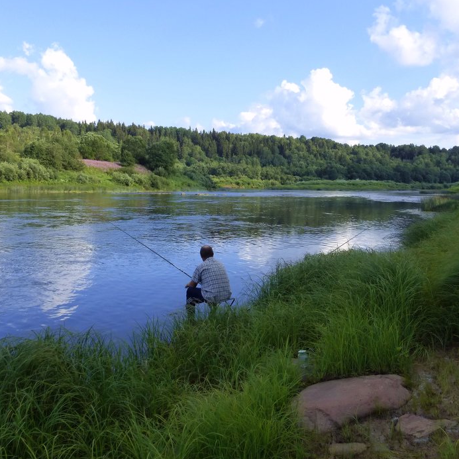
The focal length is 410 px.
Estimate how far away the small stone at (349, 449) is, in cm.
355.7
